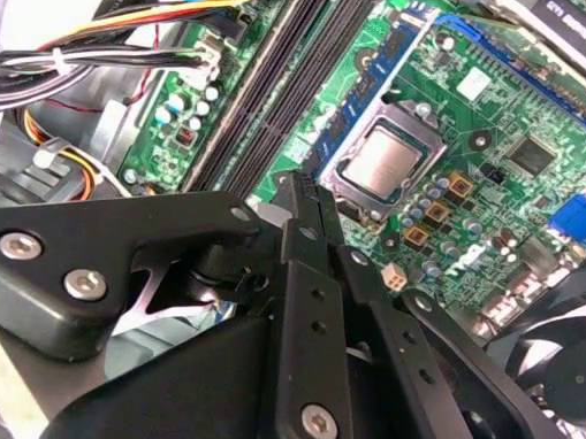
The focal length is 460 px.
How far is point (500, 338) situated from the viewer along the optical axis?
245 mm

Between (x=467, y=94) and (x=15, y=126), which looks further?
(x=467, y=94)

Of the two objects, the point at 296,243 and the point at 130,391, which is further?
the point at 296,243

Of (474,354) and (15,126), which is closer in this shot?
(474,354)

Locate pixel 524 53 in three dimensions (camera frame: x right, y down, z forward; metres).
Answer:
(0.087, -0.062, 0.176)

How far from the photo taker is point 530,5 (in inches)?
5.95

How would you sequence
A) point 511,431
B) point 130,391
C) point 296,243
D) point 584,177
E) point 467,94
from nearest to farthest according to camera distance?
1. point 130,391
2. point 511,431
3. point 296,243
4. point 467,94
5. point 584,177

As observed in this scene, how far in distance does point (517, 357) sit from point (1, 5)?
0.32m

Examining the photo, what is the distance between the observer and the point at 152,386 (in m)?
0.07

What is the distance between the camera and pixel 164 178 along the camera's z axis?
0.25m

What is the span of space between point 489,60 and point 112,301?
21.7cm

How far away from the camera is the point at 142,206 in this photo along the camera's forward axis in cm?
10.0

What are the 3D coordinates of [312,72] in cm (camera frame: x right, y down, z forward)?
(0.9, -7.1, 22.3)

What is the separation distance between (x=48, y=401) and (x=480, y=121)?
23.4 centimetres

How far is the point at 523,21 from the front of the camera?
6.06 inches

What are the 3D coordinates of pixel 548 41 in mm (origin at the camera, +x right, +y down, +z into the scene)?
(84, -59, 156)

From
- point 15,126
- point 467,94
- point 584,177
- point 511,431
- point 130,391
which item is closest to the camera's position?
point 130,391

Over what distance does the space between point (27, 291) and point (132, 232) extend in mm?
27

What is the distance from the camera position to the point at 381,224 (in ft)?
0.87

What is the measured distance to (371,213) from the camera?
264 millimetres

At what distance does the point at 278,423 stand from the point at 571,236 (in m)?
0.25

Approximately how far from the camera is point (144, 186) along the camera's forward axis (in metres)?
0.25
